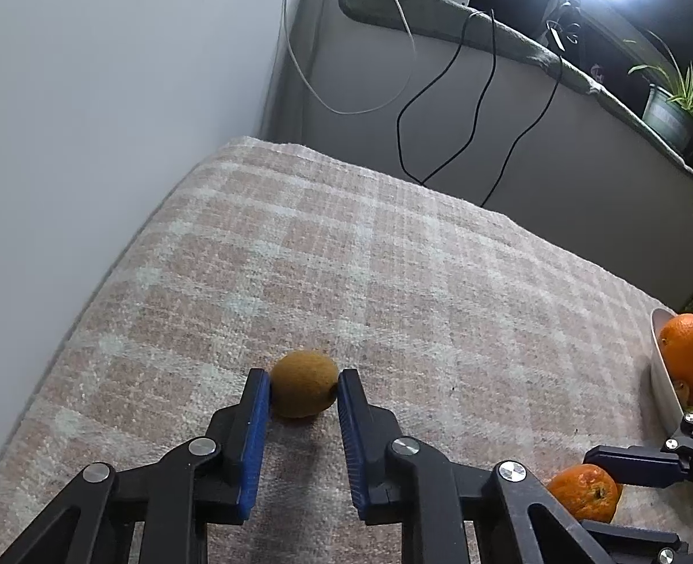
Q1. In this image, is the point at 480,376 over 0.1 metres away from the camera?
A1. Yes

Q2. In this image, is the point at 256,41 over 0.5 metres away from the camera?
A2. No

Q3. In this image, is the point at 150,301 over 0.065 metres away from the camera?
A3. Yes

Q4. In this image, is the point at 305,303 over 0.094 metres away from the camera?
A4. Yes

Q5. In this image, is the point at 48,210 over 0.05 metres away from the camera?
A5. Yes

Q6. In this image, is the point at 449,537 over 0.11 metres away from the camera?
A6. No

